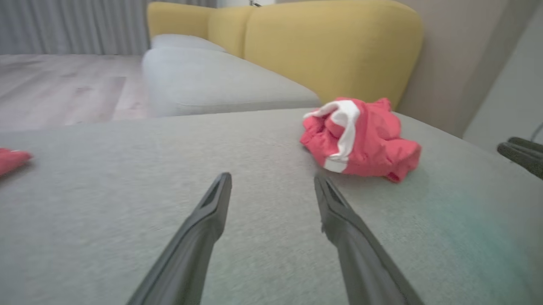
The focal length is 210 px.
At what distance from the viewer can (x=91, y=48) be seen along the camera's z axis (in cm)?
271.8

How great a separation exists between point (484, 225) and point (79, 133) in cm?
53.7

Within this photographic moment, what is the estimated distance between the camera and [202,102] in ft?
1.892

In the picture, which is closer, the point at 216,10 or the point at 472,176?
the point at 472,176

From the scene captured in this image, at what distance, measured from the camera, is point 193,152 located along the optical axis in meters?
0.262

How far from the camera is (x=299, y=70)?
98.7 centimetres

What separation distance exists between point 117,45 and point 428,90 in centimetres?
361.5

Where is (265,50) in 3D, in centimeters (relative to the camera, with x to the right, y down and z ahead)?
(-3.8, -61.8, 128.5)

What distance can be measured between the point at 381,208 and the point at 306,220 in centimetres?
9.2

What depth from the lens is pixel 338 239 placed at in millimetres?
79

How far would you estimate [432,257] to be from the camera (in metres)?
0.185

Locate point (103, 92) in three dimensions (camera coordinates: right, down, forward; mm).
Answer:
(-1233, -442, 1515)

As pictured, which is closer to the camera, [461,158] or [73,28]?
[461,158]

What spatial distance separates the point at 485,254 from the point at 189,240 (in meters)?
0.295

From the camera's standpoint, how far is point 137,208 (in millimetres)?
177

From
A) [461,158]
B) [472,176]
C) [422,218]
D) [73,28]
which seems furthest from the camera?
[73,28]

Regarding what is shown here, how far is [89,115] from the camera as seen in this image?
3.823 ft

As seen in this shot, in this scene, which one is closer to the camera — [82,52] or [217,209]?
[217,209]

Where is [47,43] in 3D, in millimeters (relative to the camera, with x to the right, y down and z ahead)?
(-2797, -1375, 2483)

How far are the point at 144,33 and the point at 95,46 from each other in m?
0.647

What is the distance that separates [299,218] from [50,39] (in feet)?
12.791

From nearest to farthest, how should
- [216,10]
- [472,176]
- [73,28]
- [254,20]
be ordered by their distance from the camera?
[472,176] < [254,20] < [216,10] < [73,28]

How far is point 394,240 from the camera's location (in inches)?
7.51
